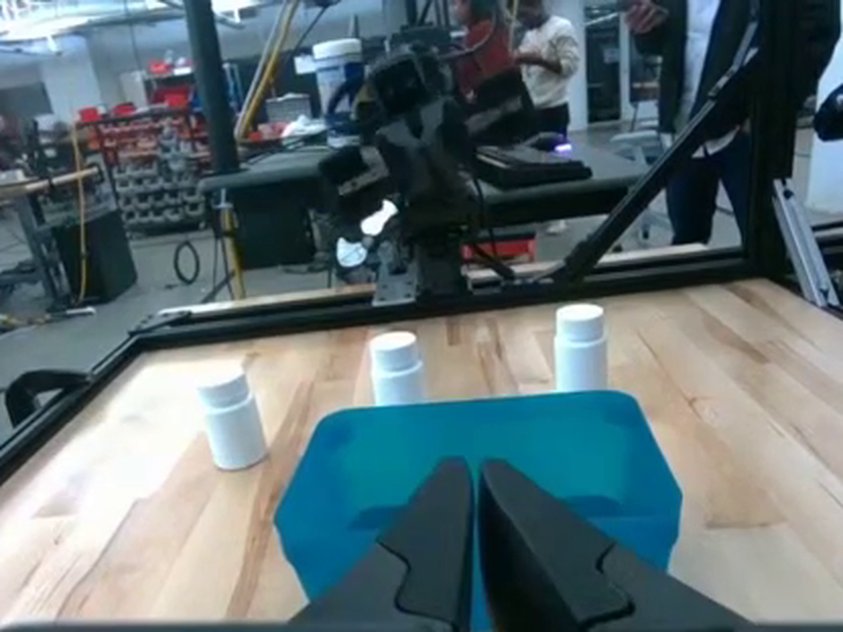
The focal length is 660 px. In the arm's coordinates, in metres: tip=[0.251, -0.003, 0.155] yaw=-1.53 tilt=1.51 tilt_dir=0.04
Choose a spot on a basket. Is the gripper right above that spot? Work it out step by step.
Basket: at (348, 488)
Where the gripper would land: below the picture
Offset right in the picture ≈ -0.067 m
Offset up in the picture ≈ 0.238 m
Picture right, in the arm's axes = (cos(yaw), sin(yaw)) = (cos(-1.53), sin(-1.53)) = (0.041, -0.999)
Picture up, in the arm's axes = (-sin(yaw), cos(yaw)) = (0.999, 0.041)
Move = offset right · picture right + offset up · picture up = -0.067 · (0.041, -0.999) + 0.238 · (0.999, 0.041) = (0.235, 0.077) m
New position = tip + move = (0.251, -0.003) + (0.235, 0.077) = (0.486, 0.074) m
Distance to move = √(0.235² + 0.077²) = 0.247 m
Lined up (within 0.02 m)? 0.247 ≥ 0.02, so no
